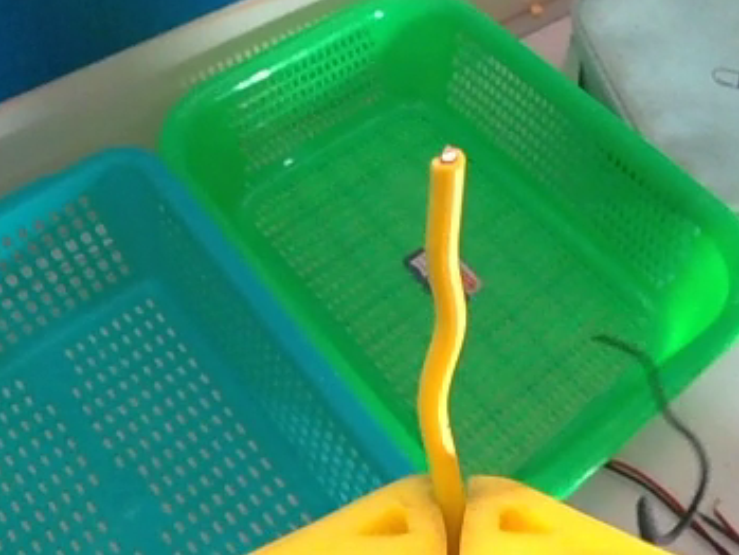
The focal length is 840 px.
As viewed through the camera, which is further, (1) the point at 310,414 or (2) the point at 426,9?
(2) the point at 426,9

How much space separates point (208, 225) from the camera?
523mm

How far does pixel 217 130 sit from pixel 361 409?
10.21 inches

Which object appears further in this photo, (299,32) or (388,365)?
(299,32)

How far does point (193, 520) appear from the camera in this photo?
53.3cm

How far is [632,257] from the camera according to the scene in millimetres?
585

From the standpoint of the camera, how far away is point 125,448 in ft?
1.836

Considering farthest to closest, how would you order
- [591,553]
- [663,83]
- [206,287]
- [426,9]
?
1. [426,9]
2. [663,83]
3. [206,287]
4. [591,553]

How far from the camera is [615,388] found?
55.3 cm

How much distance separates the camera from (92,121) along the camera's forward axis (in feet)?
1.994

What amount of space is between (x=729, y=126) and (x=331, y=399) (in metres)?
0.343

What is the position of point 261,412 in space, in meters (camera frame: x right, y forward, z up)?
(-0.069, 0.560, -0.087)

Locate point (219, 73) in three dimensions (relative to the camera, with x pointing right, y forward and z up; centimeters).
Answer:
(-10.8, 60.3, 14.8)

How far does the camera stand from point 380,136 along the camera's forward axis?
68.1cm

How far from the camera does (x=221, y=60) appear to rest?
630 millimetres

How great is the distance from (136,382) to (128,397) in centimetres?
1.1

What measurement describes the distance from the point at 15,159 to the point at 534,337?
38.3 centimetres
